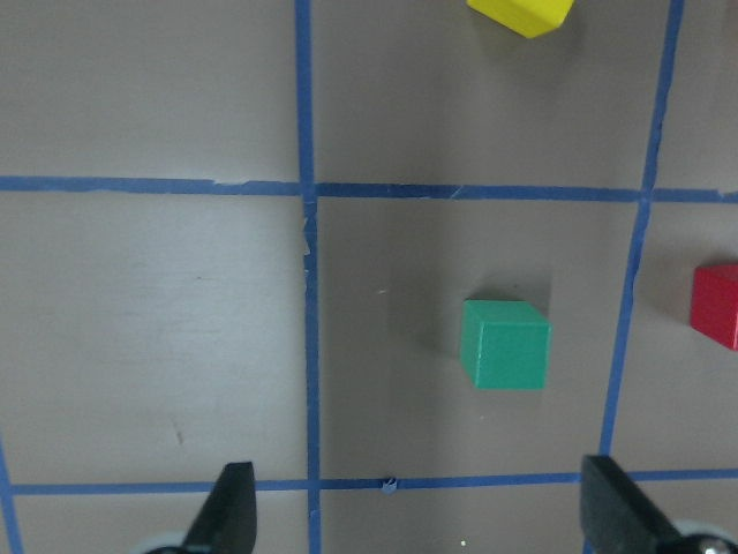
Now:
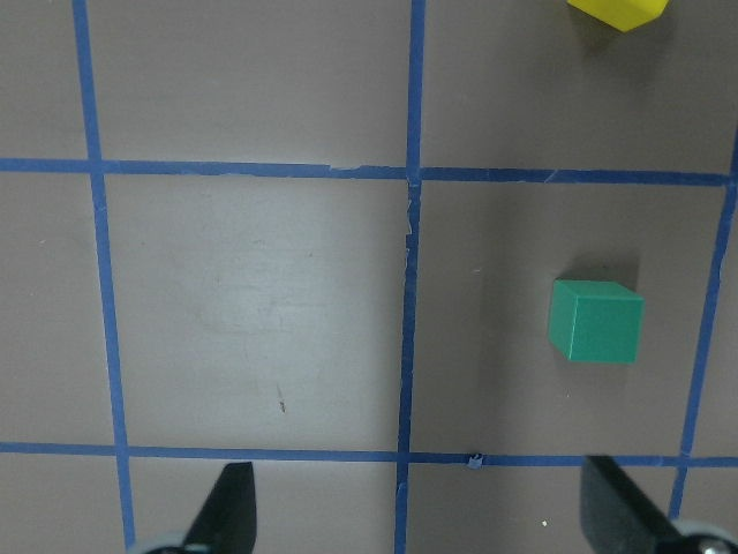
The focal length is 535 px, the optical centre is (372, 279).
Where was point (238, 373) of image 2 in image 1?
[127, 405]
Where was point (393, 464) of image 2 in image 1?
[304, 492]
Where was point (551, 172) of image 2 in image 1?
[457, 188]
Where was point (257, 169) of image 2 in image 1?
[133, 185]
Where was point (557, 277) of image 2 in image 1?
[466, 297]
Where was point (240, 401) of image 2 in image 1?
[132, 434]
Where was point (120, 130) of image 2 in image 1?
out of view
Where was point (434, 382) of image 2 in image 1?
[341, 408]
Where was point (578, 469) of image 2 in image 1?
[495, 488]
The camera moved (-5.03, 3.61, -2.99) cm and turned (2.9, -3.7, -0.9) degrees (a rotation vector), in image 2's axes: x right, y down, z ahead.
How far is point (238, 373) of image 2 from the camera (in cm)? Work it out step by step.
Match in image 1: (127, 405)
Lens distortion: small
With the camera's turn undone = (127, 405) rotated by (-2.9, 3.7, 0.9) degrees = (163, 427)
Disparity in x = 163 - 238 = -75 px
Pixels from centre = 163 - 372 = -209 px
Depth = (focal length * move right - pixels from centre * move ahead) / disparity = (535 * (-5.03) - (-209) * (-2.99)) / (-75) = (-2691.05 - 624.91) / (-75) = -3315.96 / (-75) = 44.2 cm
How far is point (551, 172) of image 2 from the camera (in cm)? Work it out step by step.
Match in image 1: (457, 188)
Lens distortion: small
With the camera's turn undone = (457, 188) rotated by (-2.9, 3.7, 0.9) degrees = (493, 216)
Disparity in x = 493 - 551 = -58 px
Pixels from centre = 493 - 372 = 121 px
Depth = (focal length * move right - pixels from centre * move ahead) / disparity = (535 * (-5.03) - 121 * (-2.99)) / (-58) = (-2691.05 - (-361.79)) / (-58) = -2329.26 / (-58) = 40.2 cm
